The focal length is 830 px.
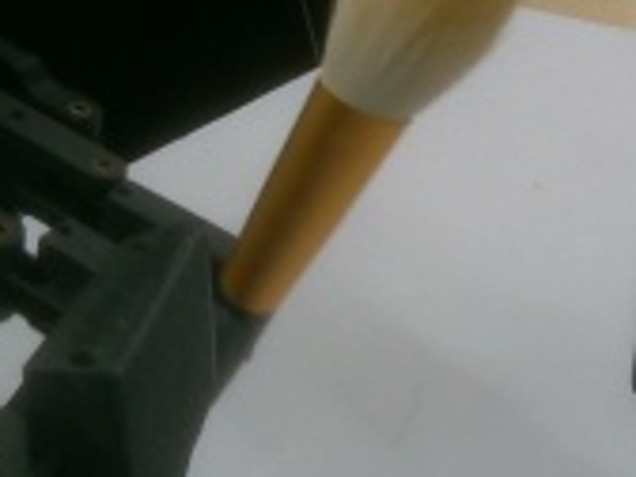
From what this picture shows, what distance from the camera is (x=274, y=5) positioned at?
1102mm

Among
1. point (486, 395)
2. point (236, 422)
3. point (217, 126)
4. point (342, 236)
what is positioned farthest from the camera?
point (217, 126)

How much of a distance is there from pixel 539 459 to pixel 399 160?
8.40 inches

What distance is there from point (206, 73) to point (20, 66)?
2.963 ft

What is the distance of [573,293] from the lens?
1.067 feet

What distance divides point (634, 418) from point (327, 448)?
0.106 m

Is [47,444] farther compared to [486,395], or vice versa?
[486,395]

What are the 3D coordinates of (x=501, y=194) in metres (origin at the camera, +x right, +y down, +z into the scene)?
(0.089, -0.021, 0.393)

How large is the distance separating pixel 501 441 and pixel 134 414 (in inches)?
8.80

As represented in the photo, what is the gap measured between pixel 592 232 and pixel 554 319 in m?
0.057

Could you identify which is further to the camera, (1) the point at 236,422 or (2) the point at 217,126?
(2) the point at 217,126

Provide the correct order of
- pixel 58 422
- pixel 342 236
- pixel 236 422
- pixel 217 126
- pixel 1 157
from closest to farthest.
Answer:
pixel 58 422 → pixel 1 157 → pixel 236 422 → pixel 342 236 → pixel 217 126

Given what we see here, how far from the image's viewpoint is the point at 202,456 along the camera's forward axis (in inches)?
12.17

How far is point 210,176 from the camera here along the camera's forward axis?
485mm

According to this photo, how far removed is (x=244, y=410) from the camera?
321mm

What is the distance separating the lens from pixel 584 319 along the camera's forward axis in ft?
1.024

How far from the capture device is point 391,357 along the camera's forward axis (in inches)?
12.74

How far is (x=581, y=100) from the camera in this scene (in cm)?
44.8

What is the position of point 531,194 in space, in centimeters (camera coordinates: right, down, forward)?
(10.2, -2.1, 38.7)

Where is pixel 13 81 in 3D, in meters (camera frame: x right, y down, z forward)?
(-0.071, -0.037, 0.194)

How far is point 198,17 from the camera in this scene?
1048 millimetres

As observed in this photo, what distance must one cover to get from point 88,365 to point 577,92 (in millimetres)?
428
